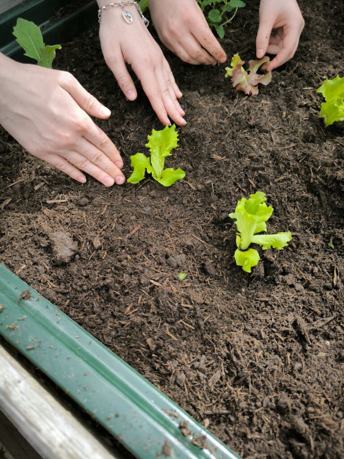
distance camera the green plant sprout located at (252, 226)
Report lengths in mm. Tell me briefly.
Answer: 621 mm.
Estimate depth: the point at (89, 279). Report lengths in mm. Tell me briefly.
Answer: About 632 mm.
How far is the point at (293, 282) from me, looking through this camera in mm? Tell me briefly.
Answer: That's 637 mm.
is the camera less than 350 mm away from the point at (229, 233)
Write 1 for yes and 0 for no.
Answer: 0
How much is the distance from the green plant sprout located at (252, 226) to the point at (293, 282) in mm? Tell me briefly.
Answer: Close to 83 mm.
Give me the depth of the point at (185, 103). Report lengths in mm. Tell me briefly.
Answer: 757 mm or so.
